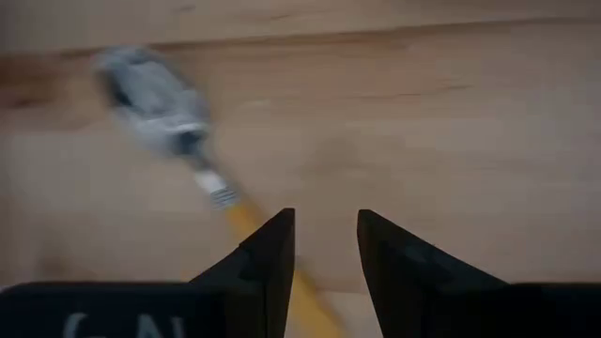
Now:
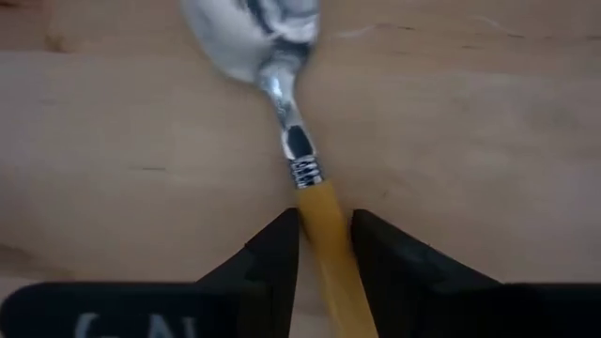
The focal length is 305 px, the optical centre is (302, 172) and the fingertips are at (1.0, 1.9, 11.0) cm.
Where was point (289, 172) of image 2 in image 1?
[211, 201]
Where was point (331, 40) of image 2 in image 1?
[230, 114]
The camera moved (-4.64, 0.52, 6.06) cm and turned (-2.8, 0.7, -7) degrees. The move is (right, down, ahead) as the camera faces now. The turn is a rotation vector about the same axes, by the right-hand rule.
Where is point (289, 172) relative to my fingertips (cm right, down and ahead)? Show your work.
In image 1: (211, 201)
Lens distortion: small
Corrected for the turn = (211, 201) rotated by (2.8, -0.7, 7) degrees = (205, 175)
Shift in x = 205 - 289 = -84 px
Pixels from centre = 205 - 302 = -97 px
Depth = (focal length * move right - pixels from centre * move ahead) / shift = (305 * (-4.64) - (-97) * 6.06) / (-84) = (-1415.2 - (-587.82)) / (-84) = -827.38 / (-84) = 9.8 cm
Right of the camera = (x - centre x) * depth / focal length = (289 - 302) * 9.8 / 305 = -0.4 cm
Down from the camera = (y - centre y) * depth / focal length = (172 - 172) * 9.8 / 305 = 0.0 cm
From the fingertips = (right, down, depth) - fingertips = (-0.4, 0.0, 9.8) - (1.0, 1.9, 11.0) = (-1.4, -1.9, -1.2) cm
Is that point where the fingertips would close? no
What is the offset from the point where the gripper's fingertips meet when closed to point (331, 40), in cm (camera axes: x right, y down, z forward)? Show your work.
In image 1: (230, 114)
Lens distortion: small
Corrected for the turn = (230, 114) rotated by (2.8, -0.7, 7) degrees = (234, 90)
Shift in x = 234 - 331 = -97 px
Pixels from centre = 234 - 302 = -68 px
Depth = (focal length * move right - pixels from centre * move ahead) / shift = (305 * (-4.64) - (-68) * 6.06) / (-97) = (-1415.2 - (-412.08)) / (-97) = -1003.12 / (-97) = 10.3 cm
Right of the camera = (x - centre x) * depth / focal length = (331 - 302) * 10.3 / 305 = 1.0 cm
Down from the camera = (y - centre y) * depth / focal length = (40 - 172) * 10.3 / 305 = -4.5 cm
From the fingertips = (right, down, depth) - fingertips = (1.0, -4.5, 10.3) - (1.0, 1.9, 11.0) = (0.0, -6.4, -0.7) cm
Is that point where the fingertips would close? no
